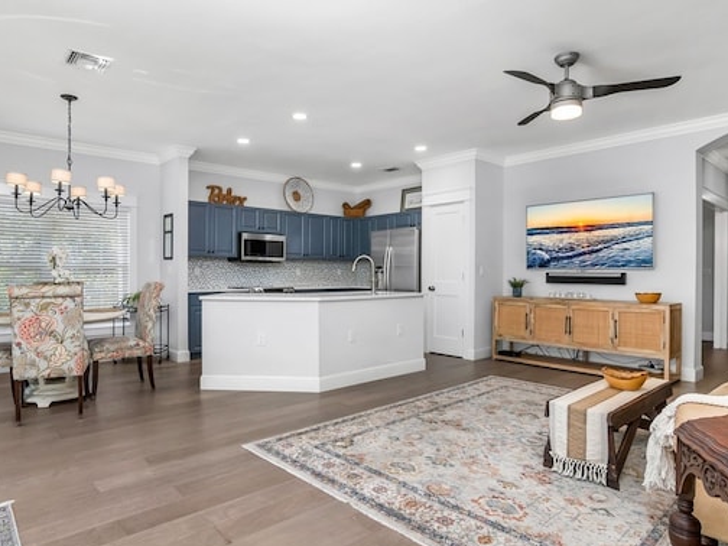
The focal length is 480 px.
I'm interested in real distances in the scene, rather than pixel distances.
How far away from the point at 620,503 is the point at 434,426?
131 centimetres

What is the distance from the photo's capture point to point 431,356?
252 inches

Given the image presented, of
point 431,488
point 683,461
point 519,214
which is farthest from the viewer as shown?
point 519,214

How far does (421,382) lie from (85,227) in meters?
4.35

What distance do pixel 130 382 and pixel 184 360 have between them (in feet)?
3.58

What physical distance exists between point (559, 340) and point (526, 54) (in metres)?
3.40

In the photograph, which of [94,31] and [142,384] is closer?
[94,31]

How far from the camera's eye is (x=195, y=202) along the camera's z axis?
20.9ft

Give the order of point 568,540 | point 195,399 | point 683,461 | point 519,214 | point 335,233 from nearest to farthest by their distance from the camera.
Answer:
point 683,461 → point 568,540 → point 195,399 → point 519,214 → point 335,233

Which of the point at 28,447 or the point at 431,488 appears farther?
the point at 28,447

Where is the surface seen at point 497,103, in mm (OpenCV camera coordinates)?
(1198, -1530, 4407)

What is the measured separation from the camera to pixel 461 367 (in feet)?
18.6

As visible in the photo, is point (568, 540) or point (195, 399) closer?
point (568, 540)

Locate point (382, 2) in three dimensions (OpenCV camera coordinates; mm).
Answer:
(98, -1521, 2714)

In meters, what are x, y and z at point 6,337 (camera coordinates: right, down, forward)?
(-4.01, 0.72, 5.20)

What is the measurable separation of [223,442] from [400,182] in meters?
5.62

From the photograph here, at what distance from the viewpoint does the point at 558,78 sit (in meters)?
3.83

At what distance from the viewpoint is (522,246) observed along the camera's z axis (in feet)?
21.1

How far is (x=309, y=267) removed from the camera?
8058 millimetres

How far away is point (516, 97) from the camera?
167 inches

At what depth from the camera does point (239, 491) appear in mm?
2421

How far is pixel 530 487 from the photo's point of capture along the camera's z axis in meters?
2.55

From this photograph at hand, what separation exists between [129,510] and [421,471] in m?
1.51
